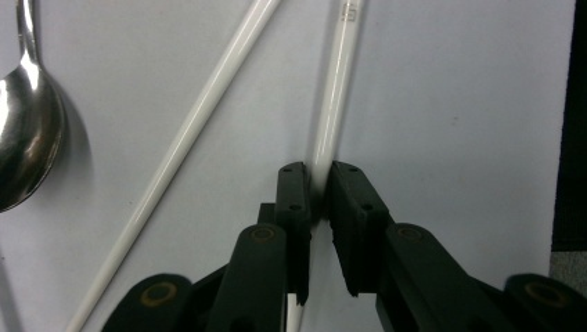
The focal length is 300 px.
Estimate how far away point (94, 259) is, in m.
0.12
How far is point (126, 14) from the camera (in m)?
0.10
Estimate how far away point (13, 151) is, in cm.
9.5
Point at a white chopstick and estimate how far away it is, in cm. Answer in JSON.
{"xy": [337, 89], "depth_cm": 10.3}
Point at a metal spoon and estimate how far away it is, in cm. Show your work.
Location: (24, 118)
Edge pixels: (33, 21), (33, 191)
Apparent size = 191 - 21 = 170 px
True size ≈ 6.0 cm
Distance = focal length * true size / apparent size = 300 * 6.0 / 170 = 10.6 cm
